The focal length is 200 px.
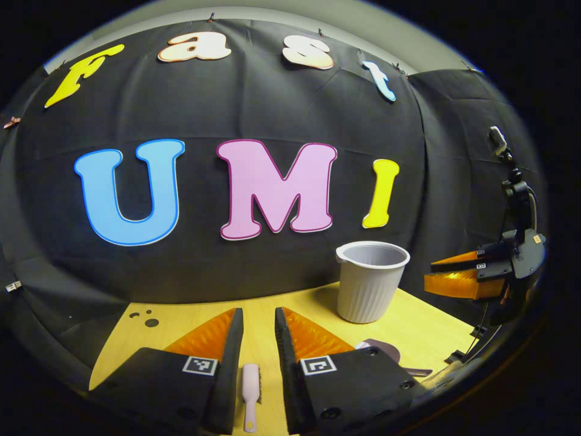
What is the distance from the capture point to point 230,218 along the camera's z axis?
1.586ft

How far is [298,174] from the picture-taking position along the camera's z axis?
527 millimetres

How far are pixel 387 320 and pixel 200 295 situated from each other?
22.89 inches

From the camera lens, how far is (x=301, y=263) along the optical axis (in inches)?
24.00

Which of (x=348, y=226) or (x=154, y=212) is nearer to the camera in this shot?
(x=154, y=212)

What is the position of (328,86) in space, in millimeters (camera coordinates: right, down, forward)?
(156, -500, 510)

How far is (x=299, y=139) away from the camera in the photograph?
50.5 cm

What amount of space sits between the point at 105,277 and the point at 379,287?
81.4cm

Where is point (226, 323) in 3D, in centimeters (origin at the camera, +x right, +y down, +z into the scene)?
(-4.0, 8.2, 10.8)

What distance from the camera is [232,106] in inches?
16.18

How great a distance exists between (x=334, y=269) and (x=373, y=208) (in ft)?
0.93

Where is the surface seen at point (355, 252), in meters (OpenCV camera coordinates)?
(0.207, 0.120, 0.575)

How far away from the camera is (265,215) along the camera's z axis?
1.689 ft

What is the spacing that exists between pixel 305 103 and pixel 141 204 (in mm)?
565

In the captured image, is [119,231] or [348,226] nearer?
[119,231]

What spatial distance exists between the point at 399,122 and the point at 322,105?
0.41 metres

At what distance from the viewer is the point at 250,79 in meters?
0.41

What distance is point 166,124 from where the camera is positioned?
0.35m

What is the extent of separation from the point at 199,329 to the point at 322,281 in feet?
2.02

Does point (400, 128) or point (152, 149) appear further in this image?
point (400, 128)

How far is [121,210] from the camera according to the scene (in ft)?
1.17
